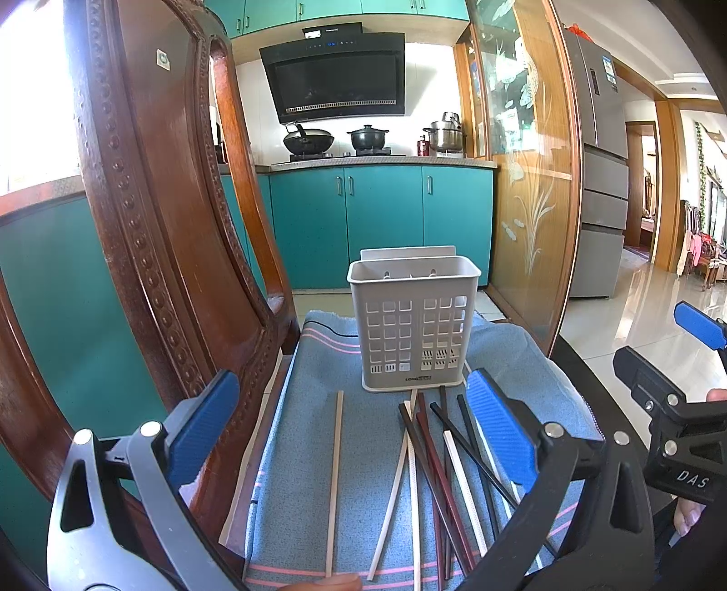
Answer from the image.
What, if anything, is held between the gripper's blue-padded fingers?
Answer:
Nothing is held; the gripper's fingers are open and empty.
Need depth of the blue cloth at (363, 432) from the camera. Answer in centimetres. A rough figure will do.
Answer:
29
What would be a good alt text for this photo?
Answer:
A robot gripper reaches over a chair seat where chopsticks lie in front of a slotted holder, with a kitchen behind.
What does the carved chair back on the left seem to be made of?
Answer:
Dark polished wood
